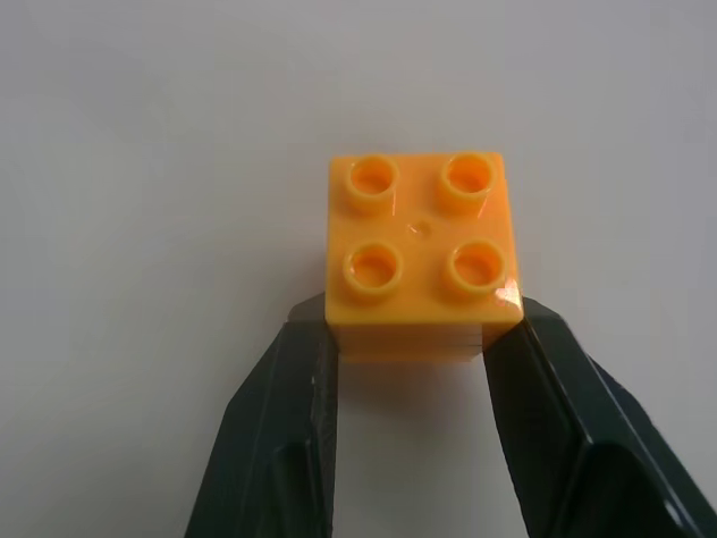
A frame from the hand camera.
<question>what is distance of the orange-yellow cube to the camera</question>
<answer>From the lens, the orange-yellow cube is about 8.0 cm away.</answer>
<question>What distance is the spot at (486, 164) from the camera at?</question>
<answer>The image puts the spot at (486, 164) at a depth of 8.2 cm.</answer>
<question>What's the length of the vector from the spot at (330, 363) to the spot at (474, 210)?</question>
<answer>Measured in 3D, the distance from the spot at (330, 363) to the spot at (474, 210) is 3.7 cm.</answer>
